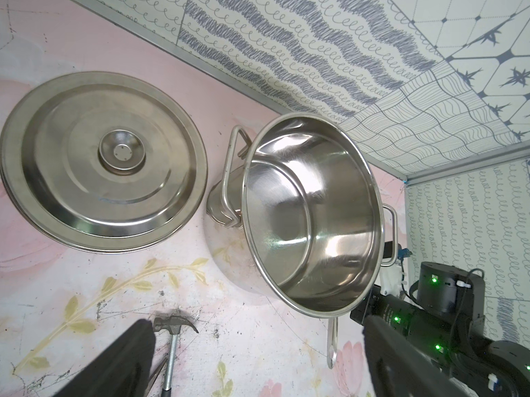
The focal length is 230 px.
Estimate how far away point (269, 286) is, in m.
0.25
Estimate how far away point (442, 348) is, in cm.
31.6
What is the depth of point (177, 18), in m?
0.41
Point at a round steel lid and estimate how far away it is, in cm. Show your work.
Position in the image: (103, 161)
Endpoints: (103, 72), (103, 252)
Apparent size = 252 - 72 = 180 px
Physical size ≈ 26.2 cm
Depth = focal length · physical size / apparent size = 230 · 26.2 / 180 = 33.5 cm
